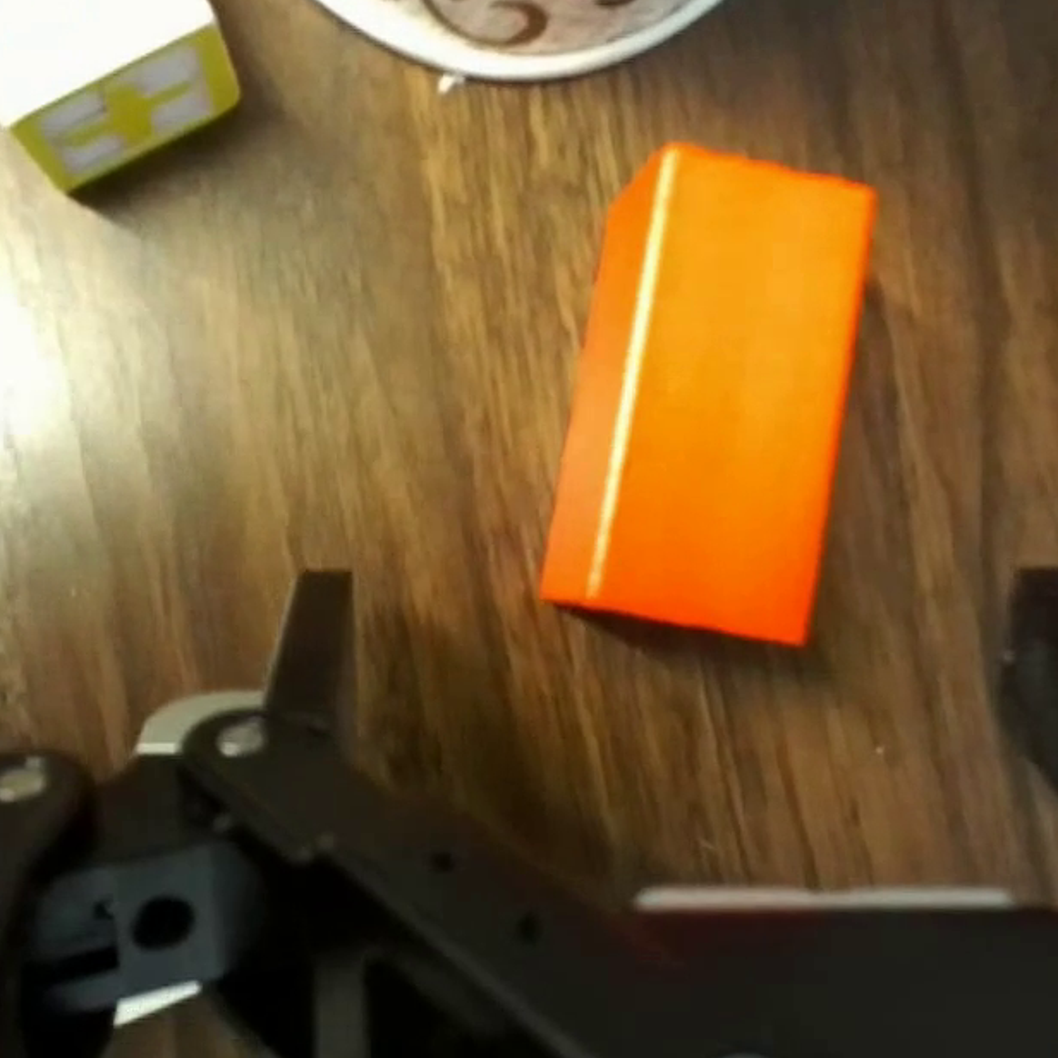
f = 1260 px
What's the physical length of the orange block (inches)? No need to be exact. 2
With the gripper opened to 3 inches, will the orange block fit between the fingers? Yes.
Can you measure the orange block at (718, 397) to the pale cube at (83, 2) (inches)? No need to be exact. 4
